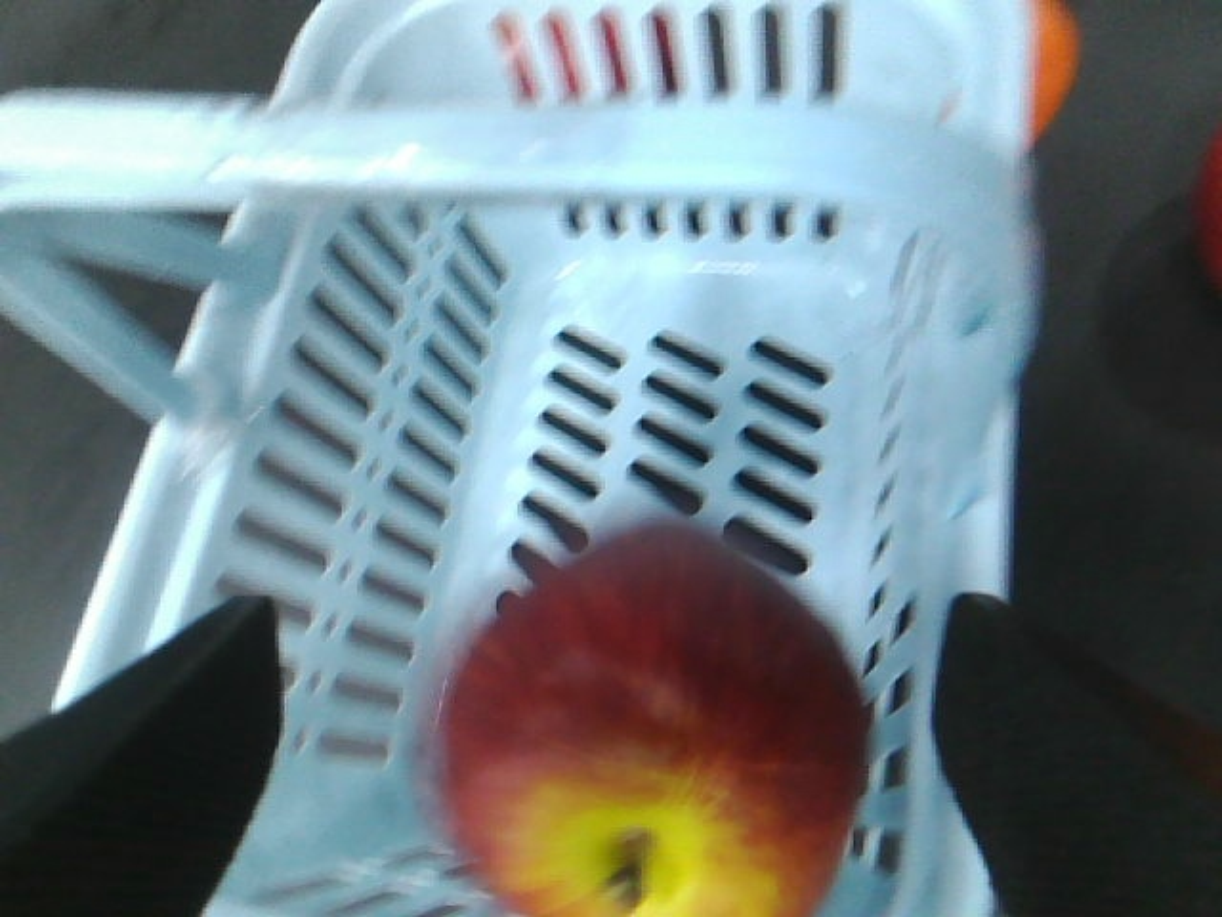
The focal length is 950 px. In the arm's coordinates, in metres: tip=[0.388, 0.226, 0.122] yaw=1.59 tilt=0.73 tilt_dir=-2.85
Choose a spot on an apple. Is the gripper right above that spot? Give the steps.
Apple: pixel (655, 725)
Spot straight below the gripper: (650, 681)
Gap right in the image: about 0.001 m
Gap up in the image: about -0.006 m
Image right, in the arm's axes = (cos(yaw), sin(yaw)) = (cos(1.59), sin(1.59)) = (-0.019, 1.000)
Image up, in the arm's axes = (-sin(yaw), cos(yaw)) = (-1.000, -0.019)
Move = gap right * image right + gap up * image up = 0.001 * (-0.019, 1.000) + (-0.006) * (-1.000, -0.019) = (0.006, 0.001) m
New position = tip + move = (0.388, 0.226) + (0.006, 0.001) = (0.394, 0.227) m
Distance to move = sqrt(0.006^2 + 0.001^2) = 0.006 m
Lined up (within 0.02 m)? 0.006 < 0.02, so yes
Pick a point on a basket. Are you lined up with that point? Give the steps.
Basket: pixel (558, 276)
Spot straight below the gripper: (650, 681)
Gap right in the image: about -0.072 m
Gap up in the image: about 0.180 m
Image right, in the arm's axes = (cos(yaw), sin(yaw)) = (cos(1.59), sin(1.59)) = (-0.019, 1.000)
Image up, in the arm's axes = (-sin(yaw), cos(yaw)) = (-1.000, -0.019)
Move = gap right * image right + gap up * image up = -0.072 * (-0.019, 1.000) + 0.180 * (-1.000, -0.019) = (-0.179, -0.075) m
New position = tip + move = (0.388, 0.226) + (-0.179, -0.075) = (0.209, 0.151) m
Distance to move = sqrt((-0.179)^2 + (-0.075)^2) = 0.194 m
Lined up (within 0.02 m)? 0.194 >= 0.02, so no
